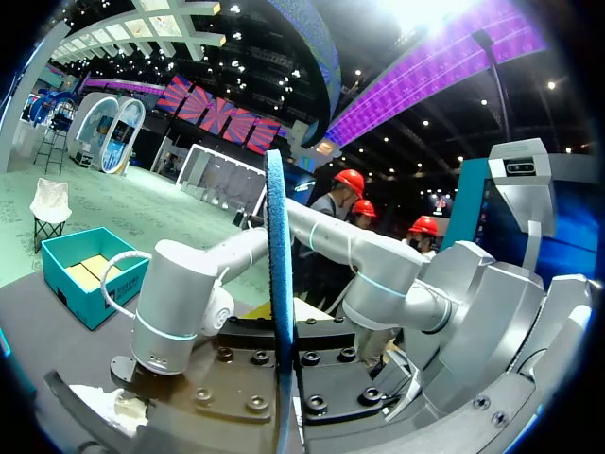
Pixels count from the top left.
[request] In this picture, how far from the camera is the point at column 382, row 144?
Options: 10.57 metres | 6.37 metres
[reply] 6.37 metres
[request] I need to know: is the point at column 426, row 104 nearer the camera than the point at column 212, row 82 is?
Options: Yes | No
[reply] Yes
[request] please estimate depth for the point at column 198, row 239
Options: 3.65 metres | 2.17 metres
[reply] 3.65 metres
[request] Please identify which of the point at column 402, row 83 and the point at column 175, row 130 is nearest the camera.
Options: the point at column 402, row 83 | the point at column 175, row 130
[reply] the point at column 402, row 83
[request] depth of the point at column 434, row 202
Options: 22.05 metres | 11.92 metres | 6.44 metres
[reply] 6.44 metres
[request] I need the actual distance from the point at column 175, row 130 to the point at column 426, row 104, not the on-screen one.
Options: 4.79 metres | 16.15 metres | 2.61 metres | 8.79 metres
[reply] 8.79 metres
